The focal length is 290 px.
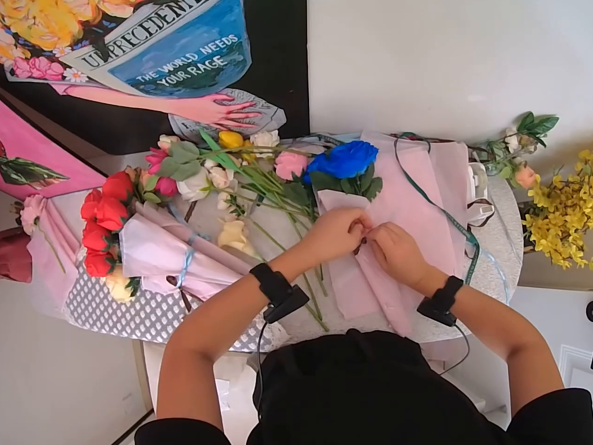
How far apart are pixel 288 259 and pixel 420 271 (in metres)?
0.203

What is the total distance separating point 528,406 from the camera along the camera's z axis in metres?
0.181

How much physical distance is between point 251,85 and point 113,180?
270 millimetres

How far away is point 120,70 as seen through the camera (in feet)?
0.917

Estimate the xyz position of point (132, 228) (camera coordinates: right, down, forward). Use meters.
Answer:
(-0.270, 0.007, 0.412)

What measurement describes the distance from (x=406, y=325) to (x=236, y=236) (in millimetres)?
334

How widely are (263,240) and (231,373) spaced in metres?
0.520

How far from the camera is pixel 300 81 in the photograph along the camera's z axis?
34.6 cm

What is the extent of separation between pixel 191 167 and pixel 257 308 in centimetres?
27.4

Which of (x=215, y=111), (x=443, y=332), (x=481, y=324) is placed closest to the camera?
(x=481, y=324)

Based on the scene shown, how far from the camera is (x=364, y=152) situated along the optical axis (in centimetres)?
42.5

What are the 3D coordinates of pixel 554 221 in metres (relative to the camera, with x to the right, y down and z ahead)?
(0.562, -0.009, 0.441)

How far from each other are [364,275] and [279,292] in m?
0.162

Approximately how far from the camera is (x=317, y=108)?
43.2 centimetres

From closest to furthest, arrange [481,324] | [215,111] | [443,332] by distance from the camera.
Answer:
[481,324] < [215,111] < [443,332]

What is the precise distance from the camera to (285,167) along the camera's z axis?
48.0cm

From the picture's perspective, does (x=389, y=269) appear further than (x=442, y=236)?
No

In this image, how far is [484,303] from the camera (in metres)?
0.339

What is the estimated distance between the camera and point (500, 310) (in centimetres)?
31.7

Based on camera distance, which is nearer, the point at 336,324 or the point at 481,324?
the point at 481,324

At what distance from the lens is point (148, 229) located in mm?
416

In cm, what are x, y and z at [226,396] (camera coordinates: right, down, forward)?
(-23.4, 52.4, 74.2)
